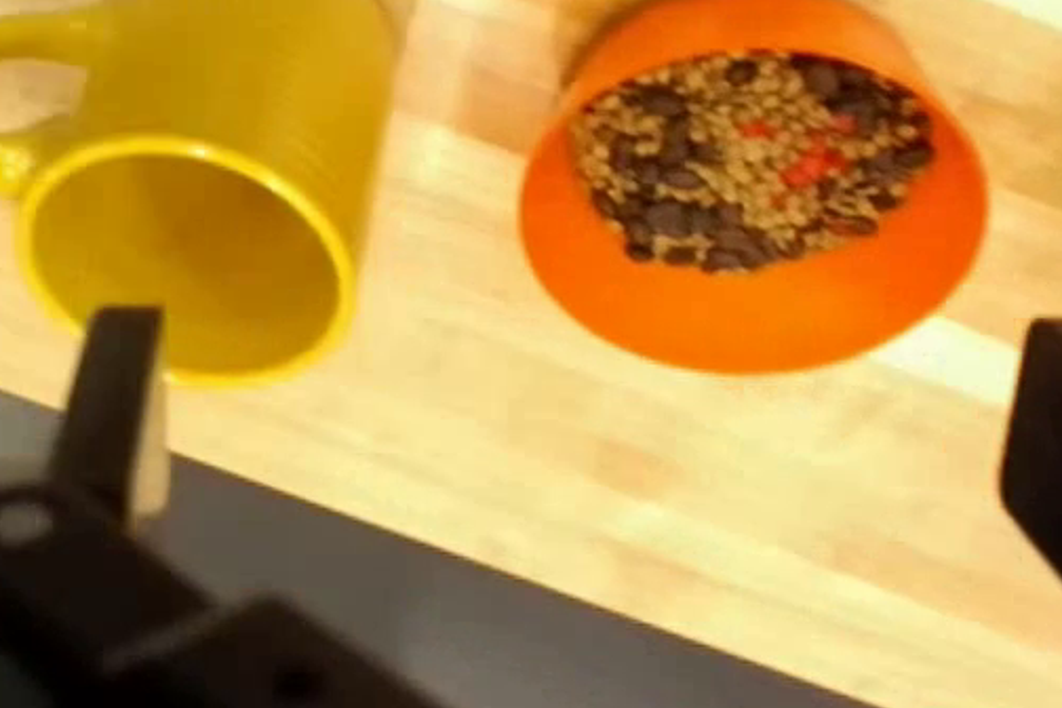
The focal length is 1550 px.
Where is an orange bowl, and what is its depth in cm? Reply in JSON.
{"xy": [778, 319], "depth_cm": 45.4}
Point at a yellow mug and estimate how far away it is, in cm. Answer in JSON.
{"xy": [215, 239], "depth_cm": 42.6}
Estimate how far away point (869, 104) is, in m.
0.411
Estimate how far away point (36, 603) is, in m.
0.104
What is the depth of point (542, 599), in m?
0.644
